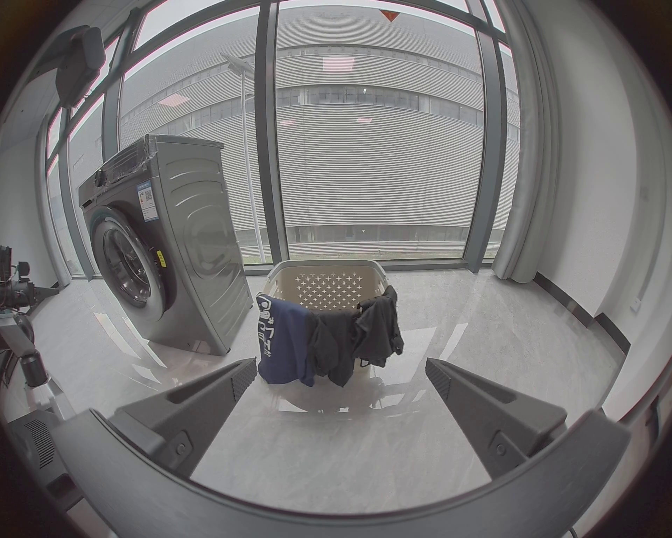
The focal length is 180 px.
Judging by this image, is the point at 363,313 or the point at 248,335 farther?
the point at 248,335

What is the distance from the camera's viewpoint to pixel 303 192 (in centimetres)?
110.3

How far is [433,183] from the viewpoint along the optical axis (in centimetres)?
109.2

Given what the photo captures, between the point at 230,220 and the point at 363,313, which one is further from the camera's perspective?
the point at 230,220

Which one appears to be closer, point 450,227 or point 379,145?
point 379,145

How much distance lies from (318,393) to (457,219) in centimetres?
143.8

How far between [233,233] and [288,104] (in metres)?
0.836

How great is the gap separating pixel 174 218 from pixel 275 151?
2.538 feet

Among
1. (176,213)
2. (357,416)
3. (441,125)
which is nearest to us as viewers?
(176,213)

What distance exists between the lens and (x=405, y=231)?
1255mm

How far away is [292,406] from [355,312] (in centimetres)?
40.2

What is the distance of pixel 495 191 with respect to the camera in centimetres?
94.5

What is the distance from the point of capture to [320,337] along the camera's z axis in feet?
1.468

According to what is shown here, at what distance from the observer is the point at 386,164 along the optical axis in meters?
1.034

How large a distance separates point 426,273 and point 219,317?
131.5cm

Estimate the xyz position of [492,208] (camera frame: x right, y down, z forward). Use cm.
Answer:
(109.7, -42.7, 100.3)

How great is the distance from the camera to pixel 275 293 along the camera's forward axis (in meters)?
0.616

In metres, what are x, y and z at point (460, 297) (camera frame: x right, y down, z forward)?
(0.775, 0.179, 1.003)

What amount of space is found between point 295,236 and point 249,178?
0.493 m

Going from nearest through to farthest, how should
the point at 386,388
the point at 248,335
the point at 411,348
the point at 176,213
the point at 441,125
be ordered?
the point at 176,213, the point at 386,388, the point at 411,348, the point at 248,335, the point at 441,125

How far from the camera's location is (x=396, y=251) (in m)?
1.331

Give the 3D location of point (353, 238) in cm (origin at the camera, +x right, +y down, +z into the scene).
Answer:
(12.0, -21.2, 126.9)

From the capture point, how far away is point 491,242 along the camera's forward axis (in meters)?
1.229
